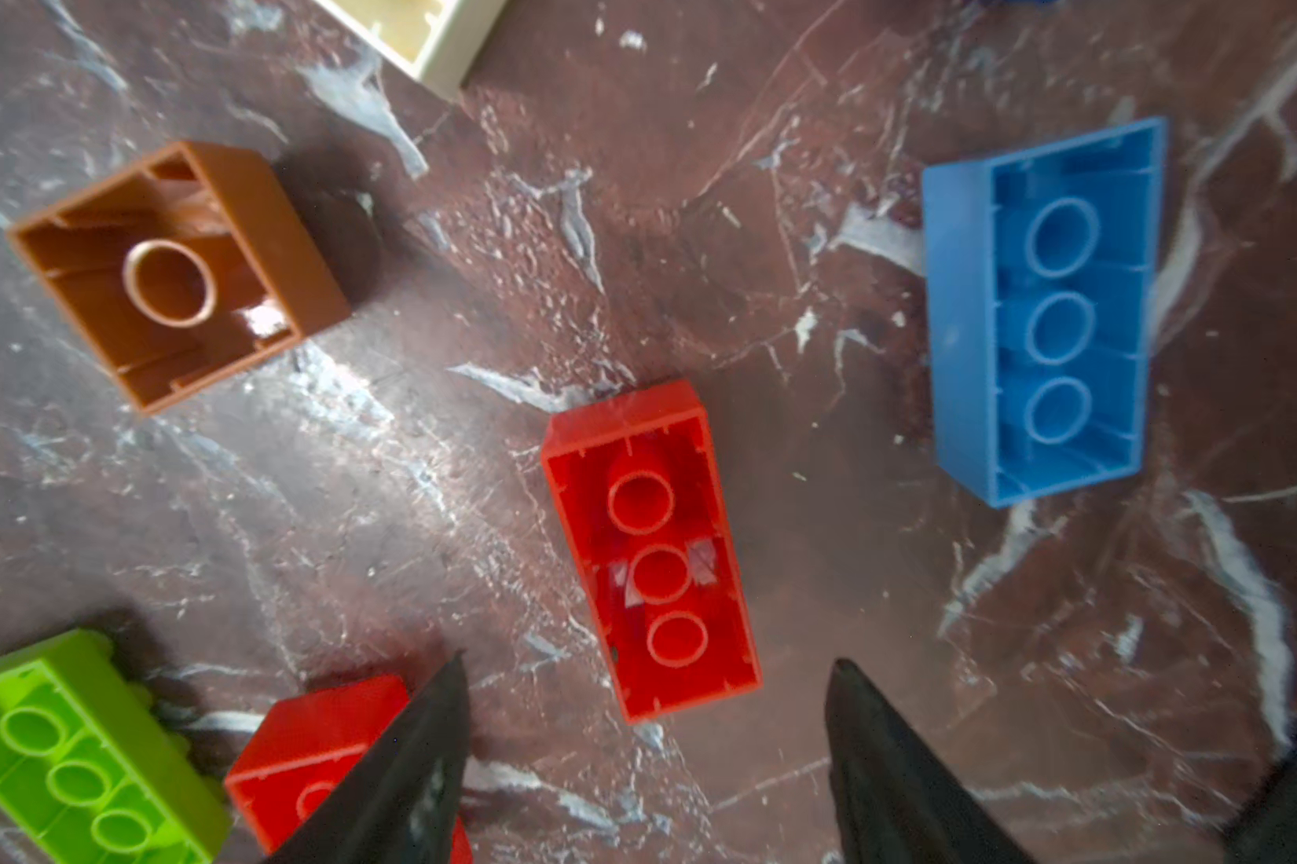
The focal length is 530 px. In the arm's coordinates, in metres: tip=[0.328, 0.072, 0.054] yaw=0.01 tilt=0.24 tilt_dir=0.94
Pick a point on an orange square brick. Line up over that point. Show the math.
Orange square brick: at (176, 272)
Spot straight below the gripper: (634, 605)
Error right in the image: about -0.079 m
Error up in the image: about 0.067 m
Image right, in the arm's axes = (cos(yaw), sin(yaw)) = (cos(0.01), sin(0.01)) = (1.000, 0.010)
Image up, in the arm's axes = (-sin(yaw), cos(yaw)) = (-0.010, 1.000)
Move = error right * image right + error up * image up = -0.079 * (1.000, 0.010) + 0.067 * (-0.010, 1.000) = (-0.080, 0.066) m
Target = tip + move = (0.328, 0.072) + (-0.080, 0.066) = (0.248, 0.138) m
Length of the move = sqrt((-0.080)^2 + 0.066^2) = 0.104 m
Already lined up (within 0.02 m)? 0.104 >= 0.02, so no
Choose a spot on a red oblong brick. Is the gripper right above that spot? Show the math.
Red oblong brick: at (651, 551)
Spot straight below the gripper: (634, 605)
Error right in the image: about 0.002 m
Error up in the image: about 0.015 m
Image right, in the arm's axes = (cos(yaw), sin(yaw)) = (cos(0.01), sin(0.01)) = (1.000, 0.010)
Image up, in the arm's axes = (-sin(yaw), cos(yaw)) = (-0.010, 1.000)
Move = error right * image right + error up * image up = 0.002 * (1.000, 0.010) + 0.015 * (-0.010, 1.000) = (0.002, 0.015) m
Target = tip + move = (0.328, 0.072) + (0.002, 0.015) = (0.330, 0.087) m
Length of the move = sqrt(0.002^2 + 0.015^2) = 0.015 m
Lined up (within 0.02 m)? 0.015 < 0.02, so yes
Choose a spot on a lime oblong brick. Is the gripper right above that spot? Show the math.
Lime oblong brick: at (66, 763)
Spot straight below the gripper: (634, 605)
Error right in the image: about -0.132 m
Error up in the image: about -0.040 m
Image right, in the arm's axes = (cos(yaw), sin(yaw)) = (cos(0.01), sin(0.01)) = (1.000, 0.010)
Image up, in the arm's axes = (-sin(yaw), cos(yaw)) = (-0.010, 1.000)
Move = error right * image right + error up * image up = -0.132 * (1.000, 0.010) + (-0.040) * (-0.010, 1.000) = (-0.132, -0.041) m
Target = tip + move = (0.328, 0.072) + (-0.132, -0.041) = (0.196, 0.031) m
Length of the move = sqrt((-0.132)^2 + (-0.041)^2) = 0.138 m
Lined up (within 0.02 m)? 0.138 >= 0.02, so no
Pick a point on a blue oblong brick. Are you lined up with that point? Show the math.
Blue oblong brick: at (1048, 312)
Spot straight below the gripper: (634, 605)
Error right in the image: about 0.082 m
Error up in the image: about 0.059 m
Image right, in the arm's axes = (cos(yaw), sin(yaw)) = (cos(0.01), sin(0.01)) = (1.000, 0.010)
Image up, in the arm's axes = (-sin(yaw), cos(yaw)) = (-0.010, 1.000)
Move = error right * image right + error up * image up = 0.082 * (1.000, 0.010) + 0.059 * (-0.010, 1.000) = (0.081, 0.060) m
Target = tip + move = (0.328, 0.072) + (0.081, 0.060) = (0.409, 0.132) m
Length of the move = sqrt(0.081^2 + 0.060^2) = 0.101 m
Lined up (within 0.02 m)? 0.101 >= 0.02, so no
